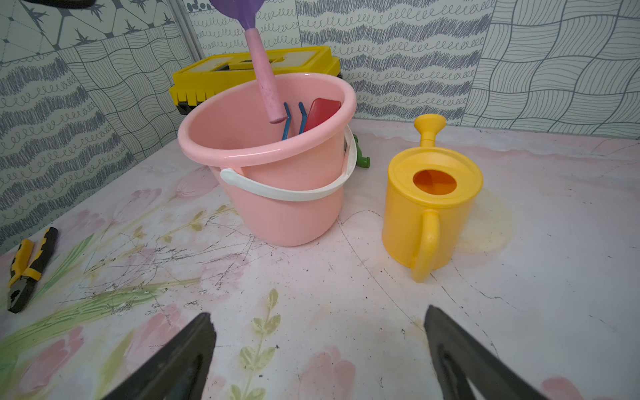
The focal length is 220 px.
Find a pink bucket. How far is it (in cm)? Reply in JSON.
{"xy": [281, 179], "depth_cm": 23.5}
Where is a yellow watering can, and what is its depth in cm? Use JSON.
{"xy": [434, 184], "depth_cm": 25.5}
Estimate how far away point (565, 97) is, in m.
0.445
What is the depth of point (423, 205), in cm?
22.4
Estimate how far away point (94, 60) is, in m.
0.537
